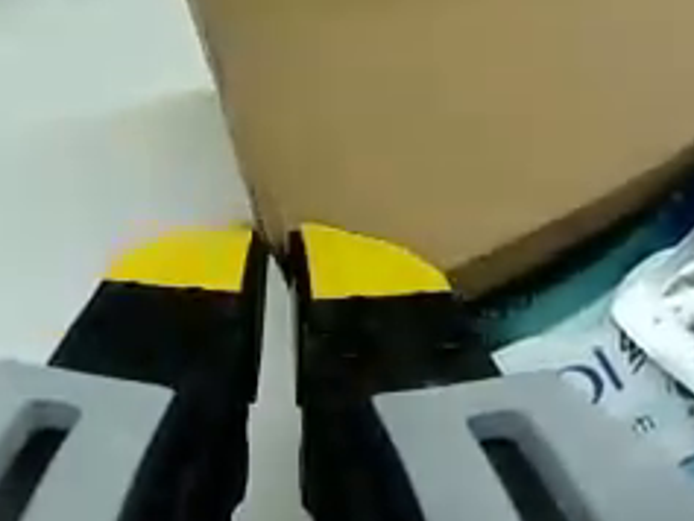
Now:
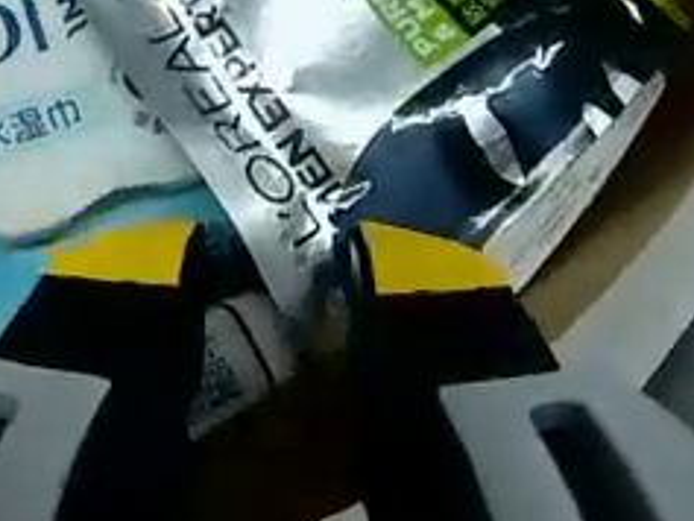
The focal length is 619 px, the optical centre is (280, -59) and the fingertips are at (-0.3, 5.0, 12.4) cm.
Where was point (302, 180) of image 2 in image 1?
out of view
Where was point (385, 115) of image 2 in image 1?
out of view
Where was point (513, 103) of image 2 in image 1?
out of view
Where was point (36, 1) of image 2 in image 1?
[607, 354]
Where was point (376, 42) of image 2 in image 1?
out of view
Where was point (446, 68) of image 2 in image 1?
out of view
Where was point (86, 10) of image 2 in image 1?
[644, 349]
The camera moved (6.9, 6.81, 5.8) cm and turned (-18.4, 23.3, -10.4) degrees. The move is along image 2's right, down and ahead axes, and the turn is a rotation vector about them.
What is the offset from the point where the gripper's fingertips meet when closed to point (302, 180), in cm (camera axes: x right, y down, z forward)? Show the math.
Same point in image 1: out of view, so can't triangulate
Estimated depth: about 12.4 cm
Right of the camera: about 0.5 cm
Down from the camera: about 5.1 cm
Offset = (right, down, depth) - fingertips = (0.5, 5.1, 12.4) - (-0.3, 5.0, 12.4) = (0.8, 0.1, 0.0) cm
Between the fingers? yes
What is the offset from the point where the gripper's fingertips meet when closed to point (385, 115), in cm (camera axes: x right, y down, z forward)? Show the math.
Same point in image 1: out of view, so can't triangulate
Estimated depth: about 13.6 cm
Right of the camera: about 2.4 cm
Down from the camera: about 4.0 cm
Offset = (right, down, depth) - fingertips = (2.4, 4.0, 13.6) - (-0.3, 5.0, 12.4) = (2.7, -1.0, 1.2) cm
Between the fingers? maybe
